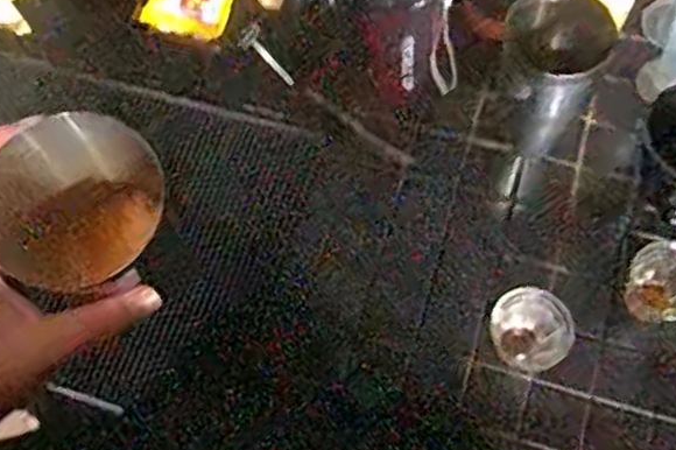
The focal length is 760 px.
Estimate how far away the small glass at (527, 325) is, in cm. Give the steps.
Edge pixels: (531, 286), (531, 374)
Real span ≈ 7.2 cm
Span in the image = 374 − 286 = 88 px
Distance = focal length × real span ÷ span in the image = 760 × 7.2 ÷ 88 = 62.2 cm
